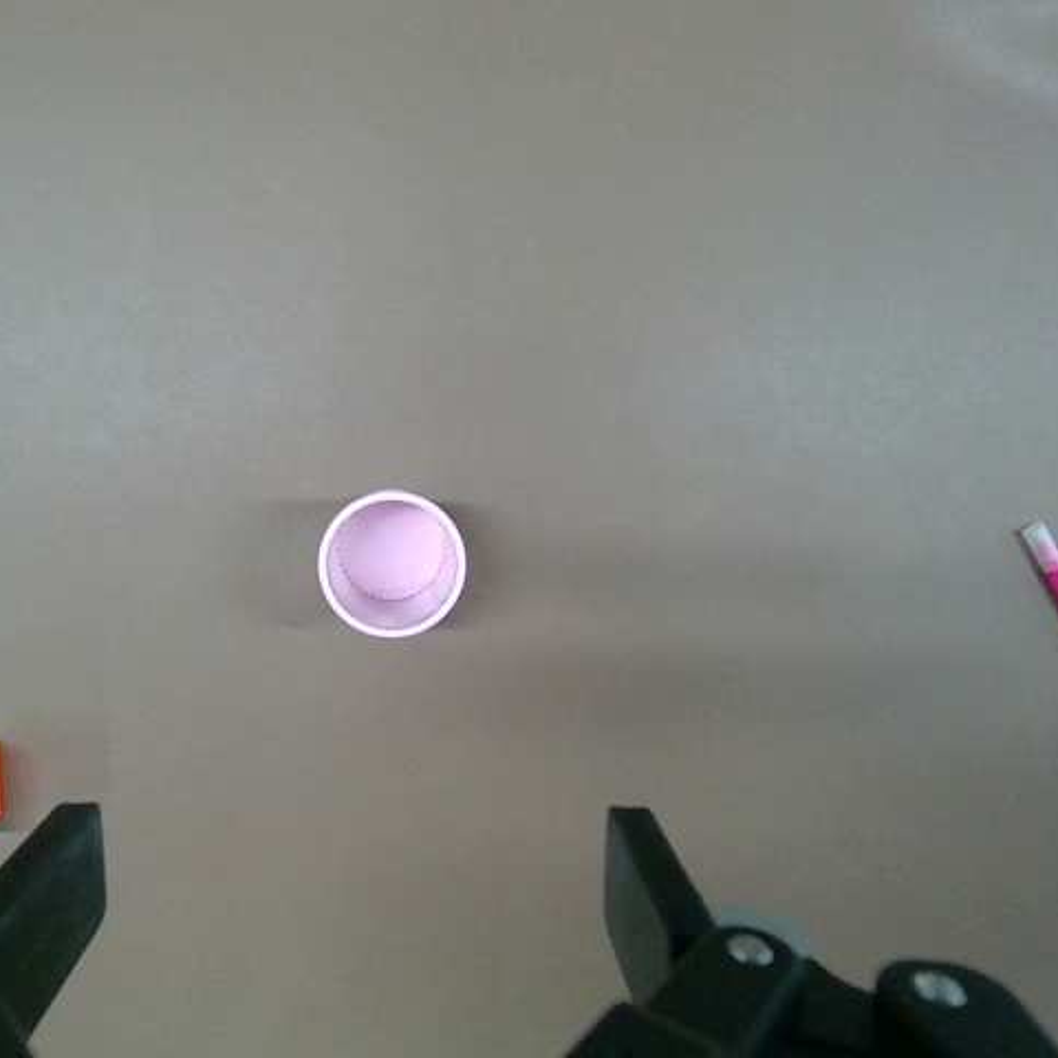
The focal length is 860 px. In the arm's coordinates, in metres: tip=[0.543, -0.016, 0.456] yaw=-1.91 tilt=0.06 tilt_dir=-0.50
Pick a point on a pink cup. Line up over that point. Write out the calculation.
Pink cup: pixel (393, 565)
Spot straight below the gripper: (389, 616)
Offset right in the picture: about 0.003 m
Offset up in the picture: about 0.030 m
Picture right, in the arm's axes = (cos(yaw), sin(yaw)) = (cos(-1.91), sin(-1.91)) = (-0.333, -0.943)
Picture up, in the arm's axes = (-sin(yaw), cos(yaw)) = (0.943, -0.333)
Move = offset right * picture right + offset up * picture up = 0.003 * (-0.333, -0.943) + 0.030 * (0.943, -0.333) = (0.027, -0.013) m
Goal = tip + move = (0.543, -0.016) + (0.027, -0.013) = (0.570, -0.029) m
Distance to move = sqrt(0.027^2 + (-0.013)^2) = 0.030 m
Lined up before moving (within 0.02 m)? 0.030 >= 0.02, so no
